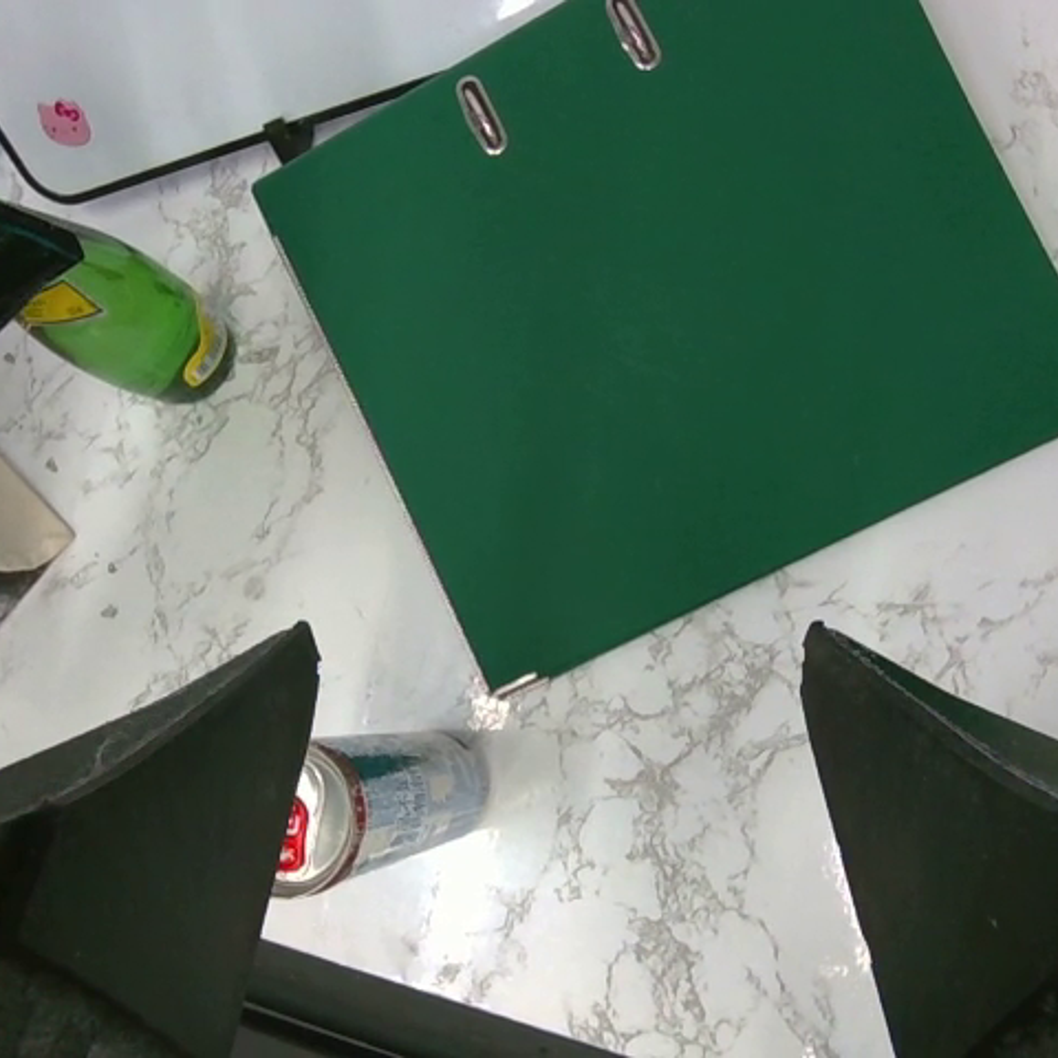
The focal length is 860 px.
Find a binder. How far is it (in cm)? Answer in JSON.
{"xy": [682, 287], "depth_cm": 39.6}
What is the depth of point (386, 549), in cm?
44.8
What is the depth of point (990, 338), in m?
0.380
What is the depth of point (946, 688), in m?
0.370
